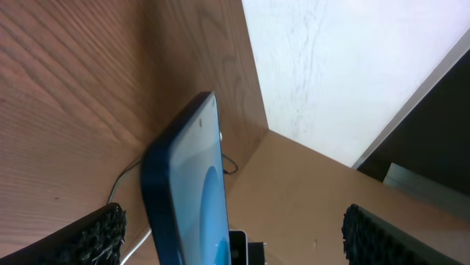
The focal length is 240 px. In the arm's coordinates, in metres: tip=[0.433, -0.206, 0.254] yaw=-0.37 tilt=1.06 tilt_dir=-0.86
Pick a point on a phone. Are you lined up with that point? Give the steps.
Phone: at (181, 172)
Going straight down, the gripper lands at: (205, 198)
Offset right in the picture ~ -0.007 m
Offset up in the picture ~ 0.031 m
Picture right, in the arm's axes = (cos(yaw), sin(yaw)) = (cos(-0.37), sin(-0.37)) = (0.932, -0.362)
Picture up, in the arm's axes = (-sin(yaw), cos(yaw)) = (0.362, 0.932)
Move = offset right * picture right + offset up * picture up = -0.007 * (0.932, -0.362) + 0.031 * (0.362, 0.932) = (0.005, 0.031) m
Target = tip + move = (0.433, -0.206) + (0.005, 0.031) = (0.438, -0.175) m
Distance to move = sqrt(0.005**2 + 0.031**2) = 0.031 m
Lined up (within 0.02 m)? 0.031 >= 0.02, so no
